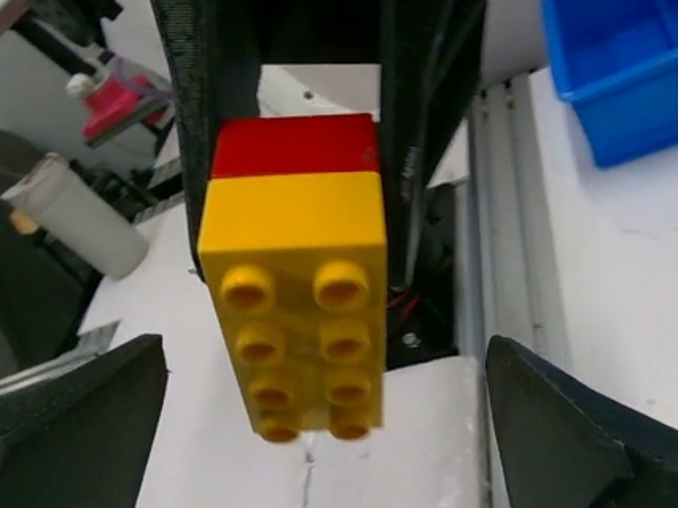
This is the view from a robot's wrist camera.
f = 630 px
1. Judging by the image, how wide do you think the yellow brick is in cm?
About 3 centimeters
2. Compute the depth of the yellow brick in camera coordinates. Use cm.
About 10 centimeters
